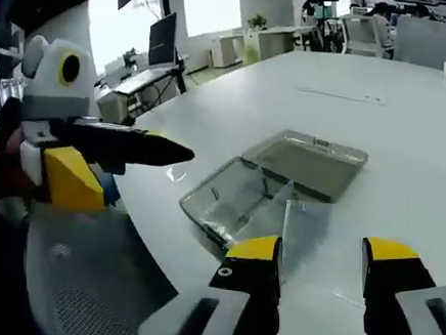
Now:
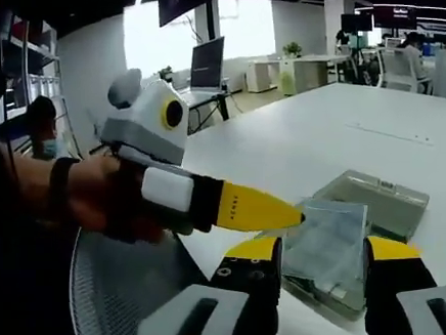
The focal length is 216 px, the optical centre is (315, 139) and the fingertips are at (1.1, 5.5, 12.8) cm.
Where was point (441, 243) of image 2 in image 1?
[379, 205]
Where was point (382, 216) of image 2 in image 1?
[310, 175]
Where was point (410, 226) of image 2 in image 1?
[340, 185]
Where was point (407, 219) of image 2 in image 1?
[338, 178]
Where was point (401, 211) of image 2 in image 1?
[333, 170]
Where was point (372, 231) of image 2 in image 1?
[296, 190]
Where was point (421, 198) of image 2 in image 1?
[358, 156]
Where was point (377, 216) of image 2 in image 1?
[306, 175]
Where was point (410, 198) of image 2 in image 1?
[346, 156]
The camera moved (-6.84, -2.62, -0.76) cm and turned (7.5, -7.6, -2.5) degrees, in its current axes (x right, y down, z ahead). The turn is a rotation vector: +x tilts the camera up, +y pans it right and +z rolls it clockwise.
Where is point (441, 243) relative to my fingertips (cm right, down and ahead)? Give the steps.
In image 1: (379, 205)
Lens distortion: too large to triangulate
Depth ≈ 25.9 cm
Right of the camera ≈ 19.2 cm
Down from the camera ≈ 15.7 cm
Offset = (right, down, depth) - fingertips = (19.2, 15.7, 25.9) - (1.1, 5.5, 12.8) = (18.1, 10.2, 13.1) cm
Between the fingers? no
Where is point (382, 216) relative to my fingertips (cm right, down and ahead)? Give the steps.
In image 1: (310, 175)
Lens distortion: too large to triangulate
Depth ≈ 30.2 cm
Right of the camera ≈ 10.2 cm
Down from the camera ≈ 11.7 cm
Offset = (right, down, depth) - fingertips = (10.2, 11.7, 30.2) - (1.1, 5.5, 12.8) = (9.1, 6.2, 17.4) cm
Between the fingers? no
